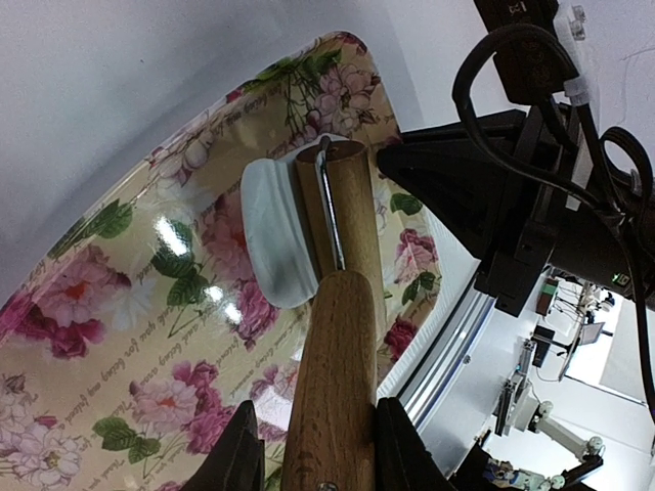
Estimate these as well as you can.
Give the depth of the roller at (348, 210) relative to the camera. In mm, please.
Approx. 138 mm
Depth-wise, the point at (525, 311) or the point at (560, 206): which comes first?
The point at (560, 206)
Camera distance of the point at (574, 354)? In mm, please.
Approx. 1879 mm
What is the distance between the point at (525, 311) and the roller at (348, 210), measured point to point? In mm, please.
Approx. 643 mm
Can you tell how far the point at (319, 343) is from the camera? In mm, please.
Approx. 106 mm
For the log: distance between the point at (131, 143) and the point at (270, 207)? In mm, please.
Approx. 60 mm
